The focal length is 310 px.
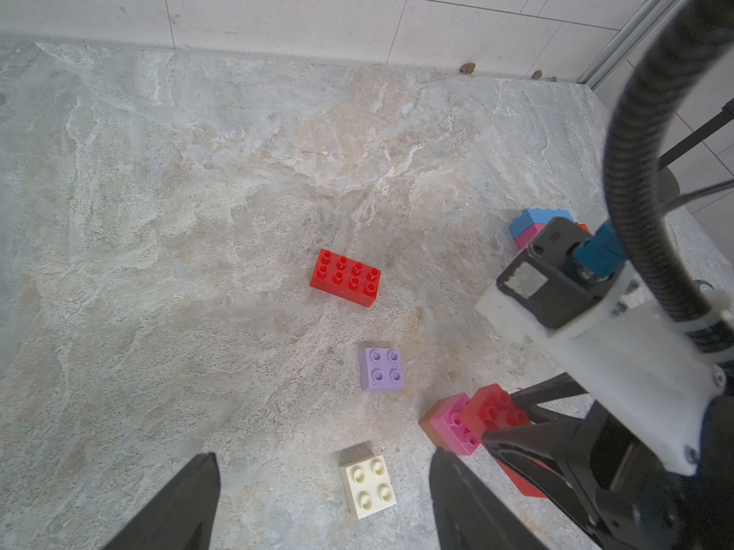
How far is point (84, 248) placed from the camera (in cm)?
23.1

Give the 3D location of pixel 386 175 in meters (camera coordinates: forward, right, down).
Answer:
(0.385, 0.021, -0.112)

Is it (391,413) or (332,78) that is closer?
(391,413)

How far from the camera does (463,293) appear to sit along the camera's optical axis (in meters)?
0.34

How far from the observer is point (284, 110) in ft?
1.25

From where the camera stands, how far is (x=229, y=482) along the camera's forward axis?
0.20 meters

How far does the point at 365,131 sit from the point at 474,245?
0.19 meters

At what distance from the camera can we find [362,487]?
218 mm

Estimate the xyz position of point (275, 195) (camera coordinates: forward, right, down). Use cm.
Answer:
(31.9, -9.9, -7.9)

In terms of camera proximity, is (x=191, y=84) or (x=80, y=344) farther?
(x=191, y=84)

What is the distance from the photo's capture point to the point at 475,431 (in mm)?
234

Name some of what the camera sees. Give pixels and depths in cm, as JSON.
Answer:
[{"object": "cream square brick", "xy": [368, 485], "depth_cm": 22.0}, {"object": "loose red oblong brick", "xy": [345, 277], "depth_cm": 28.3}]

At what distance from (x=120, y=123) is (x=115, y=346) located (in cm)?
22.7

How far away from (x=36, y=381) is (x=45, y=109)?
262mm

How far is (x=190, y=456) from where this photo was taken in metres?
0.20

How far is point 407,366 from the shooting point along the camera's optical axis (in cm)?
28.3

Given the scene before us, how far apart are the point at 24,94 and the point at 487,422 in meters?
0.51
